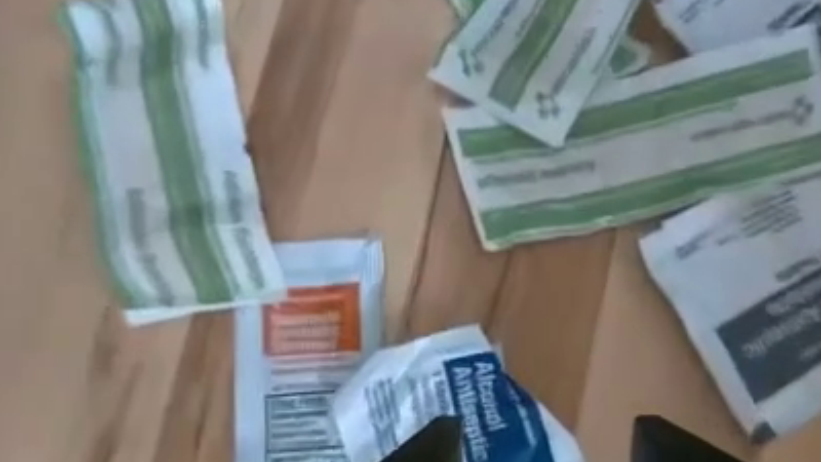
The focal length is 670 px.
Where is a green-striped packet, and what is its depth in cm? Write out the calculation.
Position in the image: (696, 130)
Endpoints: (636, 76), (667, 213)
Size in pixels = √((667 − 636)² + (213 − 76)²) = 140 px
True size ≈ 3.3 cm
Depth = focal length × true size / size in pixels = 670 × 3.3 / 140 = 15.8 cm
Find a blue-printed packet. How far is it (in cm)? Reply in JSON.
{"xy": [432, 378], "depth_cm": 14.3}
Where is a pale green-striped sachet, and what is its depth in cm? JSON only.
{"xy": [524, 58], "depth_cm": 15.5}
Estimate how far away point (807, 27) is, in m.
0.156
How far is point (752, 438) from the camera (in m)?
0.150
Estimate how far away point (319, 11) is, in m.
0.154
